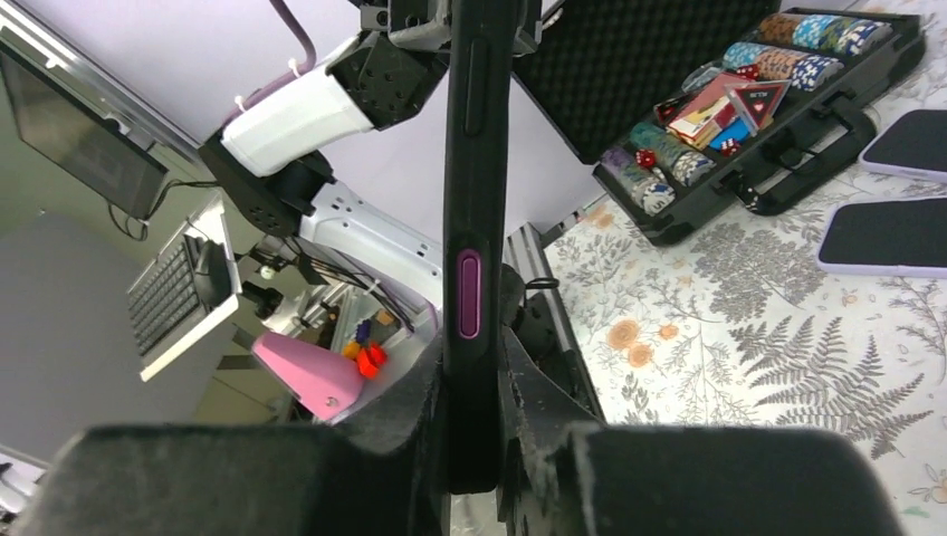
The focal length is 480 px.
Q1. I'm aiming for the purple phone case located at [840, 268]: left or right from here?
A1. Right for the purple phone case located at [840, 268].

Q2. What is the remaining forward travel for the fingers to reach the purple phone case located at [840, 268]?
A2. 18.9 centimetres from the fingertips.

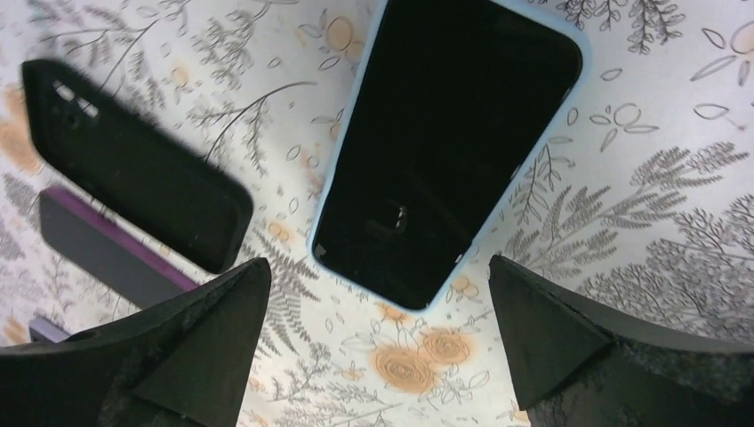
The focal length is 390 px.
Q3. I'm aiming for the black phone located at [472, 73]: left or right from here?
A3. Right for the black phone located at [472, 73].

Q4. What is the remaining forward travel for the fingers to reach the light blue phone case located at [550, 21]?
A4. 5.3 centimetres from the fingertips.

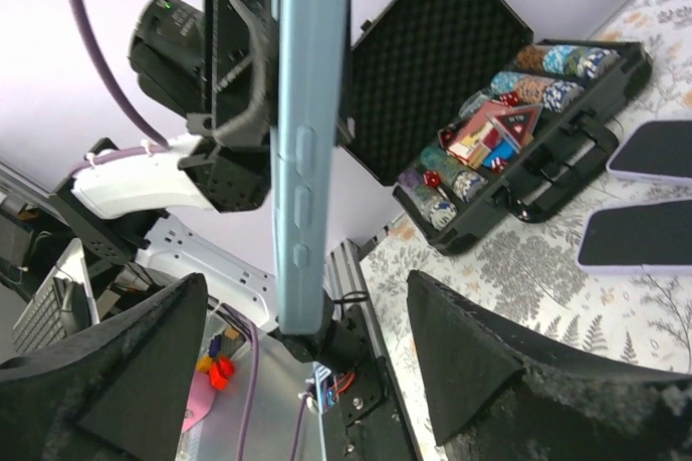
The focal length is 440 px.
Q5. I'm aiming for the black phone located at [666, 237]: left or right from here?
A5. Right for the black phone located at [666, 237].

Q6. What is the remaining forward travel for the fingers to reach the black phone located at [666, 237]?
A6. 15.3 centimetres from the fingertips.

